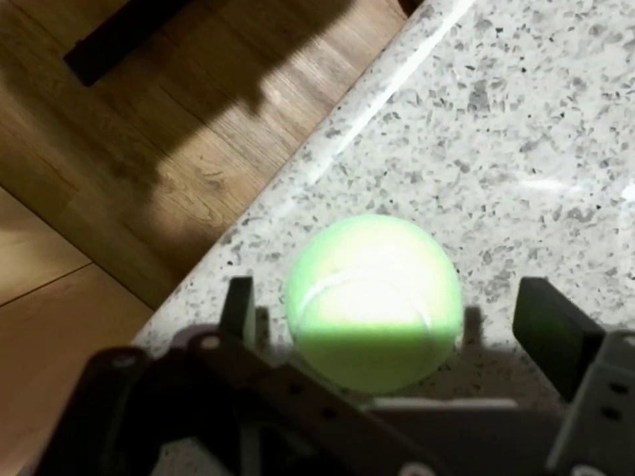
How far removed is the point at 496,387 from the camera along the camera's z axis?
0.236m

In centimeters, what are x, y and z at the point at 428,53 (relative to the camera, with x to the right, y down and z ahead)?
(4.8, -8.0, 21.4)

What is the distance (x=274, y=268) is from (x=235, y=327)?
10.1cm

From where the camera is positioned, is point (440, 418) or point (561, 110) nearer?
point (440, 418)

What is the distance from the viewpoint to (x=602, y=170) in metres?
0.224

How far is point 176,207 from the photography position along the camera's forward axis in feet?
3.586

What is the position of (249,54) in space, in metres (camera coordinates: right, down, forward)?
(-0.150, -0.401, 1.055)

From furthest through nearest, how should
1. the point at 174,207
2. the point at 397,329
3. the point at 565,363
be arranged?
the point at 174,207 → the point at 397,329 → the point at 565,363

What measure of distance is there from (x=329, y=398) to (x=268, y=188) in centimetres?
14.9

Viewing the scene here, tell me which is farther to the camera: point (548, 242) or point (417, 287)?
point (548, 242)

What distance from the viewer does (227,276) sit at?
225 mm

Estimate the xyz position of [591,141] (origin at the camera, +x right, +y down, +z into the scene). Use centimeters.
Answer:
(12.1, -4.3, 22.2)

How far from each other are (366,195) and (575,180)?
93 millimetres

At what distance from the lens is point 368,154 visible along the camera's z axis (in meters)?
0.219

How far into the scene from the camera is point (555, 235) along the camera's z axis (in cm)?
22.7

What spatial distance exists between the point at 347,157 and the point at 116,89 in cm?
98.6

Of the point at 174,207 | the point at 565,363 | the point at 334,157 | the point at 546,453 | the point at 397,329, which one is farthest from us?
the point at 174,207

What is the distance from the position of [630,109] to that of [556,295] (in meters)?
0.126

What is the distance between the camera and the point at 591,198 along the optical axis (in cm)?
22.6

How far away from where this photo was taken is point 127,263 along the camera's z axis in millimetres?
1102

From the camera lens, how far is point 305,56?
1062 millimetres

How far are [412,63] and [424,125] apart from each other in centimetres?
2.7

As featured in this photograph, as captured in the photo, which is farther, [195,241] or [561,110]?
[195,241]
